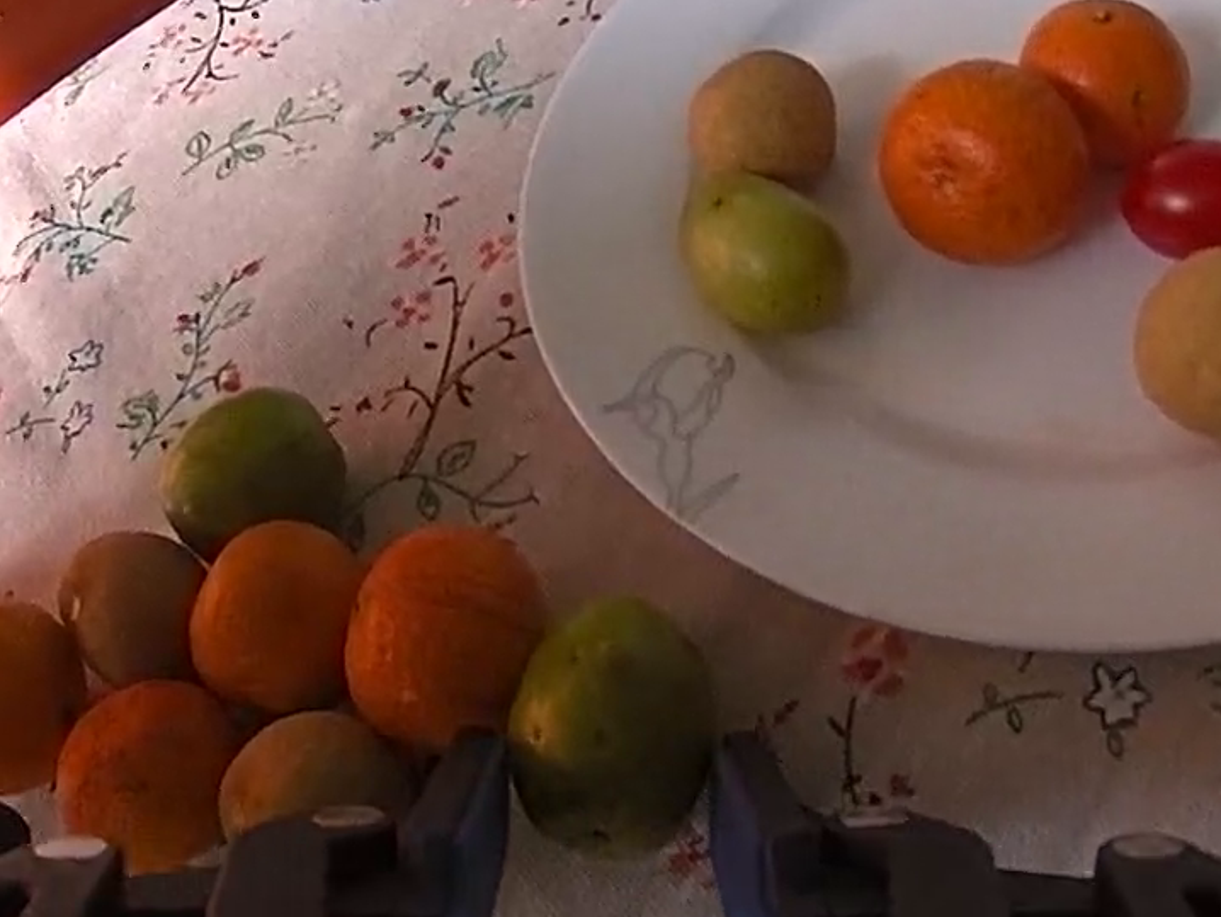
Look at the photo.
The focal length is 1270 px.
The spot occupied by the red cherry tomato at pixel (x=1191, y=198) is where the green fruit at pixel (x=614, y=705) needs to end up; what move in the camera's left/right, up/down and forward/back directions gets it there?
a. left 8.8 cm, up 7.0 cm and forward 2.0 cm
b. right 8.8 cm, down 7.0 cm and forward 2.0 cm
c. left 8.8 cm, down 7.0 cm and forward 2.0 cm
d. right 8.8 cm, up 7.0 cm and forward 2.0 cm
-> d. right 8.8 cm, up 7.0 cm and forward 2.0 cm
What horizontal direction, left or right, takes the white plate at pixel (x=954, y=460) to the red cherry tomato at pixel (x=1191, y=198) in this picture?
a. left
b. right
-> b. right
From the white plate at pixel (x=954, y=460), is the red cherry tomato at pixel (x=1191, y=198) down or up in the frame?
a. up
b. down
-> a. up
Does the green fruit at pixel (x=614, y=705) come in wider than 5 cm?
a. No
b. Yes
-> a. No
